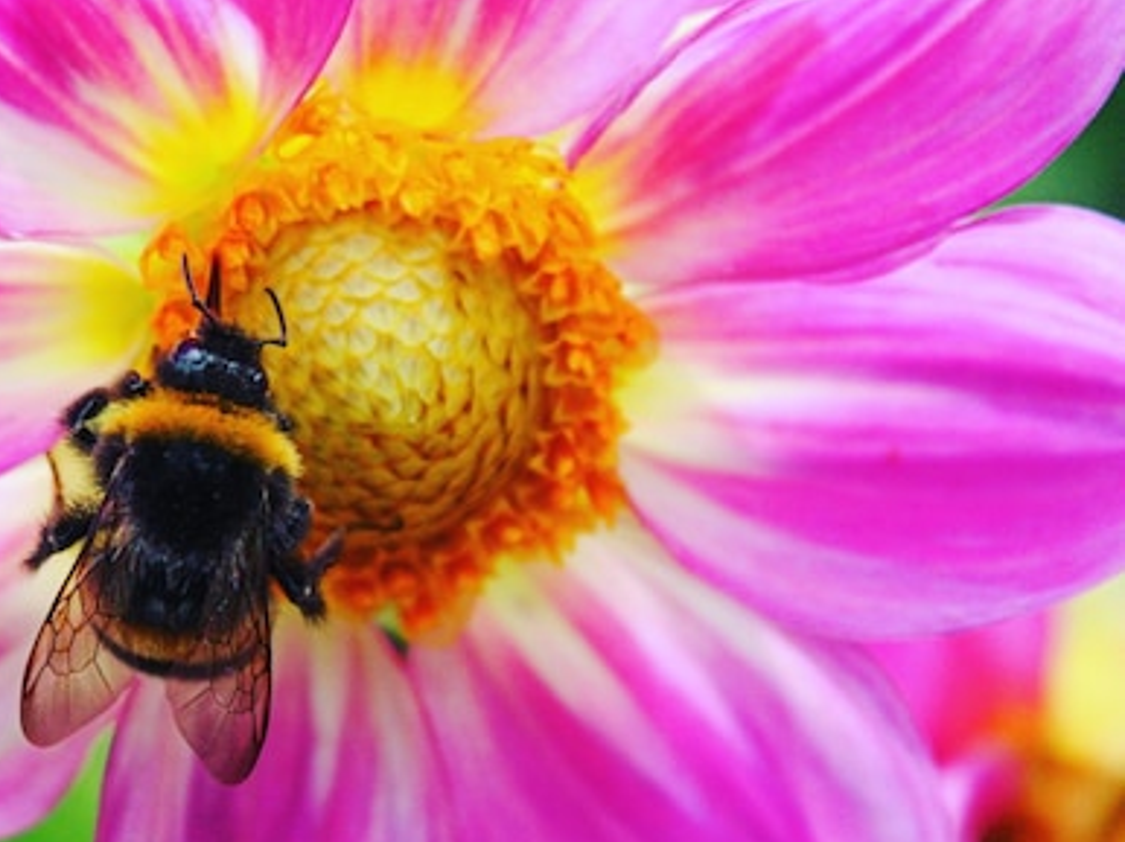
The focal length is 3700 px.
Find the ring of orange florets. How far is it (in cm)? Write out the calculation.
Position in the image: (494, 234)
Edge pixels: (319, 94), (558, 555)
Span in pixels = √((558 - 319)² + (555 - 94)²) = 519 px
Actual span ≈ 2.3 cm
Distance = focal length · actual span / span in pixels = 3700 · 2.3 / 519 = 16.4 cm
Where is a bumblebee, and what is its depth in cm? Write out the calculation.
Position in the image: (176, 543)
Edge pixels: (182, 735), (217, 263)
Span in pixels = √((217 - 182)² + (735 - 263)²) = 473 px
Actual span ≈ 2.1 cm
Distance = focal length · actual span / span in pixels = 3700 · 2.1 / 473 = 16.4 cm
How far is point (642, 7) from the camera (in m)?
0.156
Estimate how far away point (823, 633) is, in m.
0.163
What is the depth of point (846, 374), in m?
0.164
